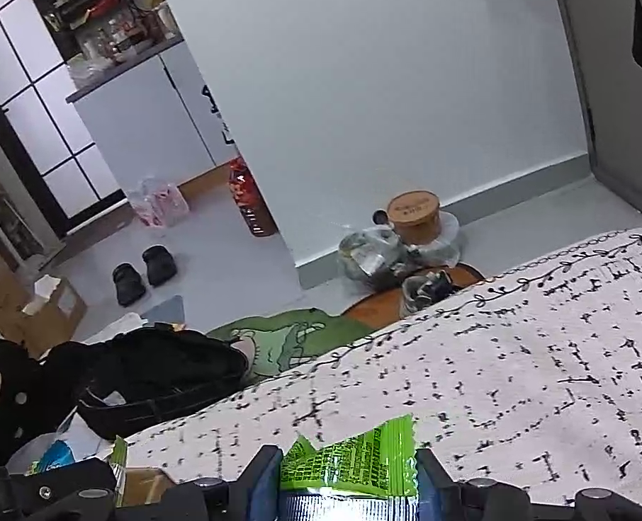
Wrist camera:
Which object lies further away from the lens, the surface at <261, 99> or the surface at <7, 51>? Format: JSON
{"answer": "surface at <7, 51>"}

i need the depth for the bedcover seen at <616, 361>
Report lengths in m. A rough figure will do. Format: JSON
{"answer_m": 0.3}

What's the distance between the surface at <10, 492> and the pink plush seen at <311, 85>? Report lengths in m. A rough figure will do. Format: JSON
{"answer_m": null}

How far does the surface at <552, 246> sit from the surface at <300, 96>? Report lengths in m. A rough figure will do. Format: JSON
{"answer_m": 0.7}

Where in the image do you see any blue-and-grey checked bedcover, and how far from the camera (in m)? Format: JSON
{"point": null, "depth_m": null}

